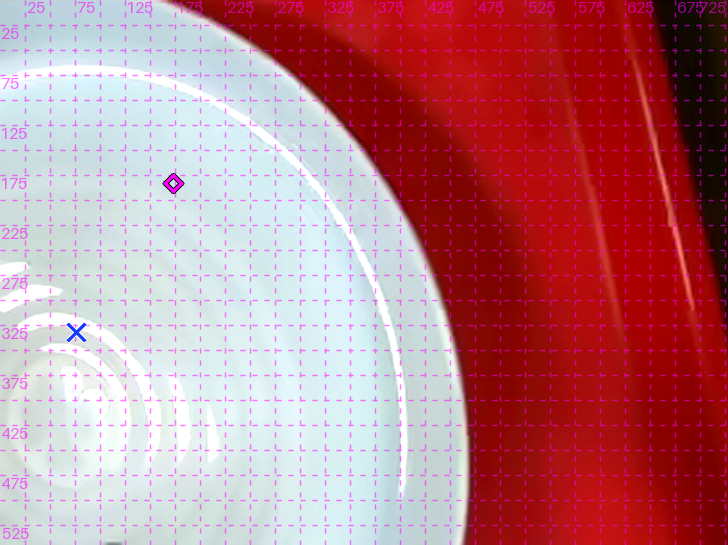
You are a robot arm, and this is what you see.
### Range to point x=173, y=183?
Close to 0.177 m.

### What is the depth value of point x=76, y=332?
It's 0.185 m away.

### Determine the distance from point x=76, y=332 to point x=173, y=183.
About 0.041 m, straight-line.

